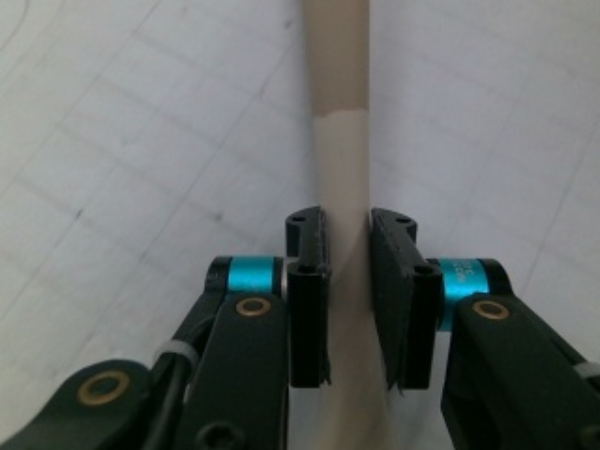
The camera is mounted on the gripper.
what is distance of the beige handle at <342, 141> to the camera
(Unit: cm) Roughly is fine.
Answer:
10
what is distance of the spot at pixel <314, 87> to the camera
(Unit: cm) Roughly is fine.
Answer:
11
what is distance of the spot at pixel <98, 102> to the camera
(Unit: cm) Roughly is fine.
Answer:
13
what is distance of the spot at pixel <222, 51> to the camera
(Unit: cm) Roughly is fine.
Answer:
13
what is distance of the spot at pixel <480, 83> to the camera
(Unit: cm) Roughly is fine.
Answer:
13
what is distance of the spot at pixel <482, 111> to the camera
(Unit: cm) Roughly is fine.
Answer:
12
